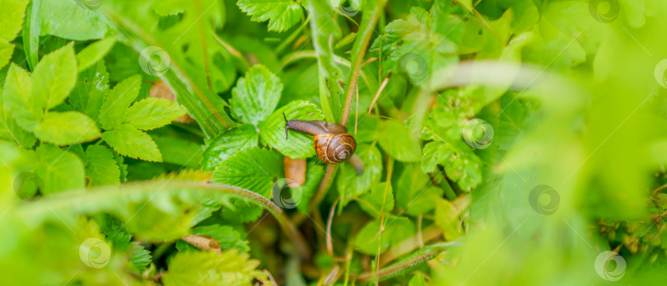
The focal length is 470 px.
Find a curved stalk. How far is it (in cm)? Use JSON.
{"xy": [146, 189], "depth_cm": 21.9}
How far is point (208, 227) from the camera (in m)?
0.263
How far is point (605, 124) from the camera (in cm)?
23.0
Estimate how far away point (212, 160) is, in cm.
25.9
